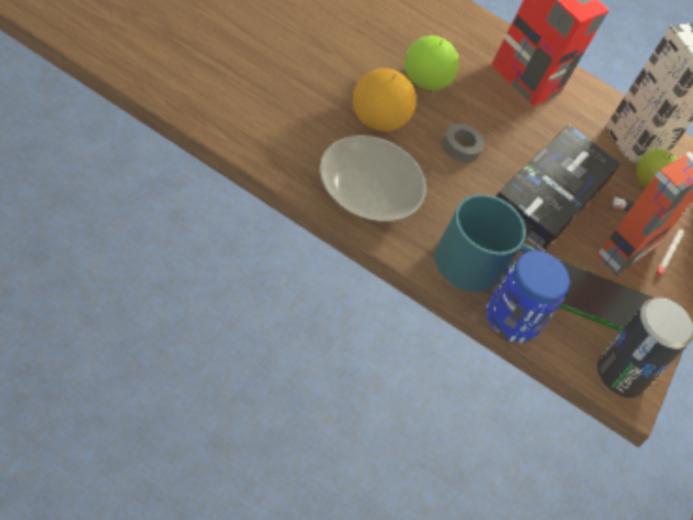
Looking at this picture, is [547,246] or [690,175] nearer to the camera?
[690,175]

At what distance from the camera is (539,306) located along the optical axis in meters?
1.154

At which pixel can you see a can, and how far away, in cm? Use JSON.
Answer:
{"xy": [645, 348], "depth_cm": 113.5}

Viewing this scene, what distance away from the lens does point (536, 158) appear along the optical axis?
4.452 feet

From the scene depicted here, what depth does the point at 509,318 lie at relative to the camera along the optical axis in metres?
1.183

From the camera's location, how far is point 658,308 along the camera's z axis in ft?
3.739

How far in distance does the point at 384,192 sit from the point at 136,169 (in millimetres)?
1010

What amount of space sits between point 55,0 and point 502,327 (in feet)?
2.313

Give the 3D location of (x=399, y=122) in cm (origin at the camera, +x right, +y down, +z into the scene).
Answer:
(6.8, -17.7, 132.6)

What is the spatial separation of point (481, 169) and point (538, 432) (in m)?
0.850

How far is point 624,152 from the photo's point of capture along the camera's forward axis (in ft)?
4.803

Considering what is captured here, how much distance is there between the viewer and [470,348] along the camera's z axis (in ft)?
6.998

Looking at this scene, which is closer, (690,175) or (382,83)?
(690,175)

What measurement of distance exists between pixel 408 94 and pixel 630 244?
13.42 inches

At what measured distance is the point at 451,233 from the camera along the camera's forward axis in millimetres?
1209

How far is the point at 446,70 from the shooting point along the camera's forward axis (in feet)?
4.549

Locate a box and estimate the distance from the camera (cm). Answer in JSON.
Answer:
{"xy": [671, 89], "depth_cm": 135.4}

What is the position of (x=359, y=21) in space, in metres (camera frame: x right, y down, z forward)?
(0.018, -0.346, 1.482)
